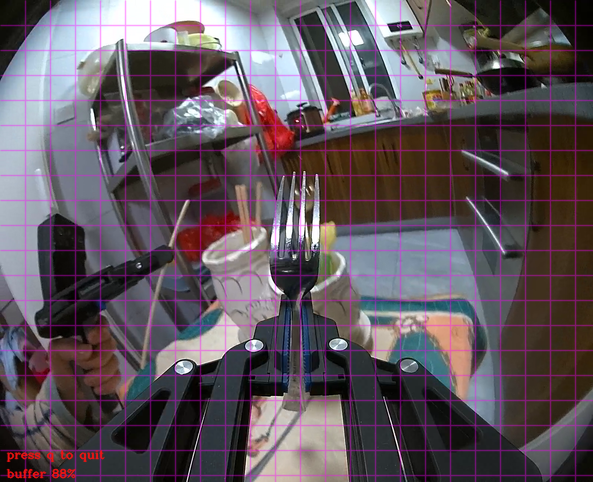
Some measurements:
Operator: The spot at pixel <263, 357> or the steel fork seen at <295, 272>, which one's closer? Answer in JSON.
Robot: {"value": "spot at pixel <263, 357>"}
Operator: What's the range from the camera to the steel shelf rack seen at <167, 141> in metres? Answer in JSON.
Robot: {"value_m": 0.497}
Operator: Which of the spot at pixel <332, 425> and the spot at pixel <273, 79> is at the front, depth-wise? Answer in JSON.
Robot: {"value": "spot at pixel <332, 425>"}
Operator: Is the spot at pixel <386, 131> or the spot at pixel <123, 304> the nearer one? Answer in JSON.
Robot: {"value": "spot at pixel <123, 304>"}
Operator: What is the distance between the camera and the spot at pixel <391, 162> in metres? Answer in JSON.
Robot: {"value_m": 1.341}
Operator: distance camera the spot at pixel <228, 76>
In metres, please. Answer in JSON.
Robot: {"value_m": 1.133}
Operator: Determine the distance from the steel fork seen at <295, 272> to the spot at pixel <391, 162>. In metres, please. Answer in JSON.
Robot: {"value_m": 1.484}
